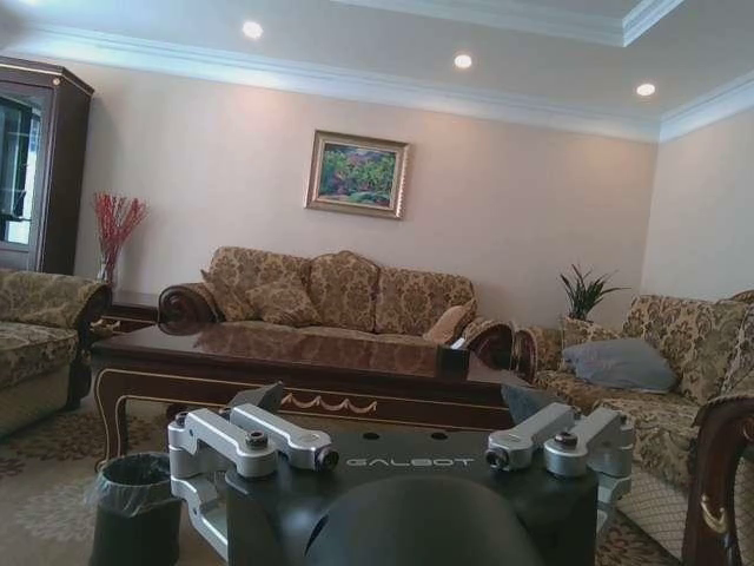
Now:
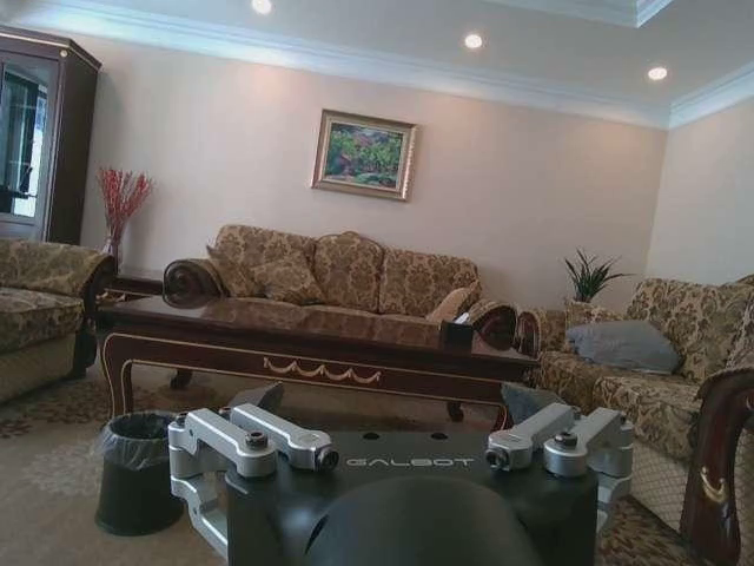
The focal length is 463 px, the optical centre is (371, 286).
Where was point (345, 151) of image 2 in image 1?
[339, 171]
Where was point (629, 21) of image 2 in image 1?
[616, 41]
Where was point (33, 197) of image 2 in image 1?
[27, 223]
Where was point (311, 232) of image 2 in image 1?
[306, 253]
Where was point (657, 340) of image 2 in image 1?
[654, 358]
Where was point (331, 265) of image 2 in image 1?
[327, 286]
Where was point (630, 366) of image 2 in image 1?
[627, 386]
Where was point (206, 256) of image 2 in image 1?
[201, 280]
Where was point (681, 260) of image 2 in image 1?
[675, 272]
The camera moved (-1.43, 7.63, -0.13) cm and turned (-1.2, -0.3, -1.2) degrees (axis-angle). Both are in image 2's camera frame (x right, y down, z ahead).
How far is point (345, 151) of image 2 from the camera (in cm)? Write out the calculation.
In image 1: (339, 171)
Lens distortion: small
Without the rotation = (339, 171) rotated by (1.2, 0.3, 1.2) degrees = (344, 160)
Shift in y = 160 − 151 = 9 px, too small to triangulate
Estimated depth ≈ 377.2 cm
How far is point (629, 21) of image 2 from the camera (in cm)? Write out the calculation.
In image 1: (616, 41)
Lens distortion: small
Without the rotation = (616, 41) rotated by (1.2, 0.3, 1.2) degrees = (627, 33)
Shift in y = 33 − 21 = 12 px
Pixels from centre = 33 − 286 = -253 px
Depth = (focal length × move down − pixels from centre × move ahead) / shift = (463 × 7.63 − (-253) × (-0.13)) / 12 = (3532.69 − 32.89) / 12 = 3499.8 / 12 = 291.7 cm
